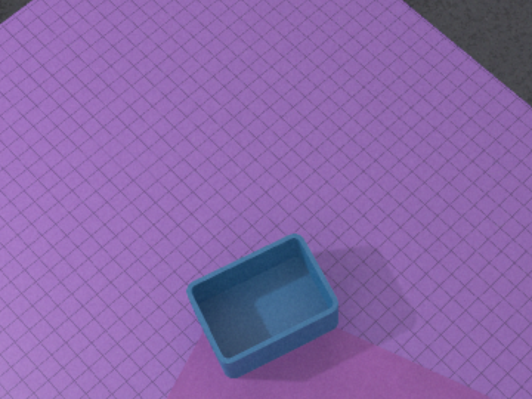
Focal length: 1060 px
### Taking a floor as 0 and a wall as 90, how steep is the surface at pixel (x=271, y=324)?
0 deg.

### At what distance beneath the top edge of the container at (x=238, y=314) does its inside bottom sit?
5 centimetres.

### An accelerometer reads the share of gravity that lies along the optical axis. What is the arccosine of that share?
25 deg.

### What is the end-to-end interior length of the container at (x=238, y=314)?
13 centimetres.

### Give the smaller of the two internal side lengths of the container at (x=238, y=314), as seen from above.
9 centimetres.

